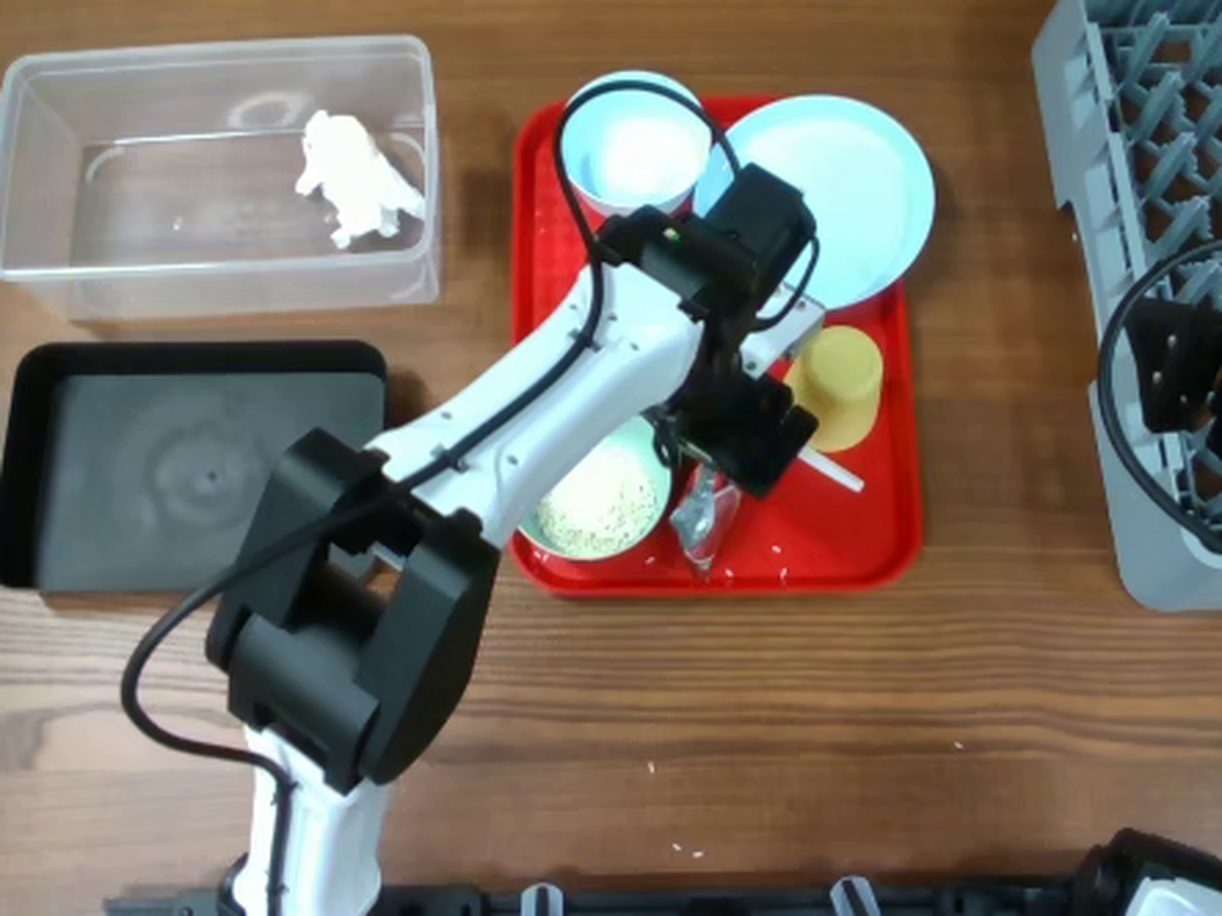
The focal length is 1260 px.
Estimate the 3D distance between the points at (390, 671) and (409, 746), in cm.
5.0
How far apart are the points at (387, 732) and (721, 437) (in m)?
0.344
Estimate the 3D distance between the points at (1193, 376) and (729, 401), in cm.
26.3
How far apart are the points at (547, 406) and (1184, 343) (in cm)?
31.0
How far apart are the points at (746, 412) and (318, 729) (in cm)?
36.3
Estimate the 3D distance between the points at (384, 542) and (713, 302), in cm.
19.3
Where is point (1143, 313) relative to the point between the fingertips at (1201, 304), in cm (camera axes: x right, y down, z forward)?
-4.5, 0.9, -3.6
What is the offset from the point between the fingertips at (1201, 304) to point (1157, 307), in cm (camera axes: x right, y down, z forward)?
-4.3, 0.8, -4.8
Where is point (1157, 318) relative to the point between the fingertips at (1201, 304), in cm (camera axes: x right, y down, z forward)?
-4.3, 1.3, -4.9
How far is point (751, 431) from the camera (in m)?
0.774
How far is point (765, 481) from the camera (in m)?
0.784
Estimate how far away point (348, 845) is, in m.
0.615
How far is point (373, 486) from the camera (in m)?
0.489
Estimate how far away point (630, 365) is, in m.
0.563
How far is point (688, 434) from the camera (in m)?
0.780
